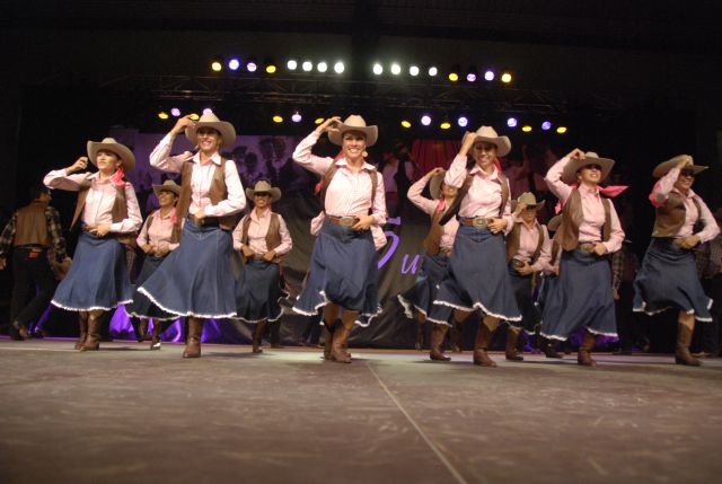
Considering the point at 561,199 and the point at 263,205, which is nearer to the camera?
the point at 561,199

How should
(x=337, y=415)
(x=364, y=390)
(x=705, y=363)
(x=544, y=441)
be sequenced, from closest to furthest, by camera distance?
1. (x=544, y=441)
2. (x=337, y=415)
3. (x=364, y=390)
4. (x=705, y=363)

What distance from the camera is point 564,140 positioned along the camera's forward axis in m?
11.1

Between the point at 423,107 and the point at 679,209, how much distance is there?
4.94 metres

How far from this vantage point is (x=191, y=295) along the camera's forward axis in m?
5.40

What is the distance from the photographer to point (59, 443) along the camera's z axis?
1.95 meters

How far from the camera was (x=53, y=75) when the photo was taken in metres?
11.9

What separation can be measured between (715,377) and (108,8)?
10.9 m

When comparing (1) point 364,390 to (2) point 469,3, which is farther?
(2) point 469,3

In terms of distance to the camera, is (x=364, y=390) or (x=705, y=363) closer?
(x=364, y=390)

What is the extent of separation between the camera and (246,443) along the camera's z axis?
2.02m

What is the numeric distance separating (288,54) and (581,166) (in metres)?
7.41

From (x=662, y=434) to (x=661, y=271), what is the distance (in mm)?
4584

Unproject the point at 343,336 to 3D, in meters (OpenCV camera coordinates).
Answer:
(-0.14, 0.75, 5.65)

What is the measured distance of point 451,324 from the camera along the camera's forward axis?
6629mm

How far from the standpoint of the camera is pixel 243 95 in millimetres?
10781

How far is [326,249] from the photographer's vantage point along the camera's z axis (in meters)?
5.54

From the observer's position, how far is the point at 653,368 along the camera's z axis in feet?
19.3

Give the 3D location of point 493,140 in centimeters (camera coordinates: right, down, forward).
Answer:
(109, -84, 586)

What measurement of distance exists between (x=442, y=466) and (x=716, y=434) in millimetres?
1168

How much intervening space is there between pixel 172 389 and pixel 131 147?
28.6 ft

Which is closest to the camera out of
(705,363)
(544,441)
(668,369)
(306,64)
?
(544,441)

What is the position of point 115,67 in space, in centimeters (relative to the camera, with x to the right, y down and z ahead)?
(-429, -306, 1242)
